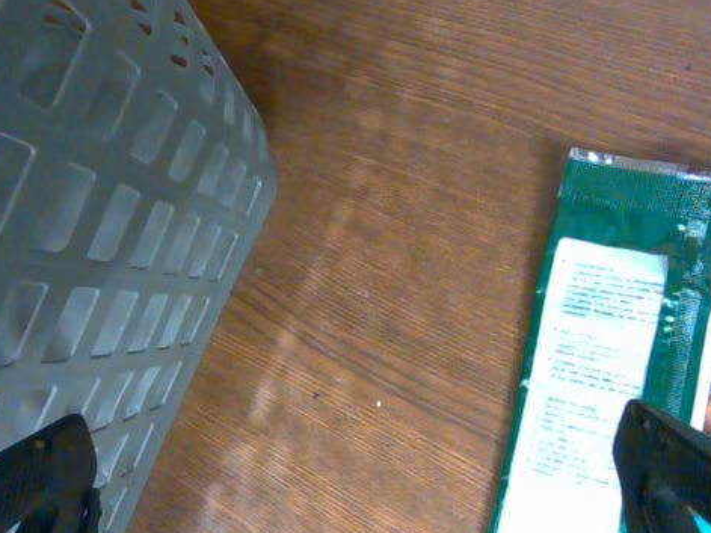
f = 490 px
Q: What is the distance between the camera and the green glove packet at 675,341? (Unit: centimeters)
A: 23.1 cm
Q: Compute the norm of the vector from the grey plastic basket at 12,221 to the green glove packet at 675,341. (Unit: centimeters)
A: 26.6 cm
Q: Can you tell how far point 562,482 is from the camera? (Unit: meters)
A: 0.236 m
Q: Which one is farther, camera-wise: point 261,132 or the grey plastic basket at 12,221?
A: point 261,132
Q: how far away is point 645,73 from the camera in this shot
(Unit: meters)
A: 0.267 m
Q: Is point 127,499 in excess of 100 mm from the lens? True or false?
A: true
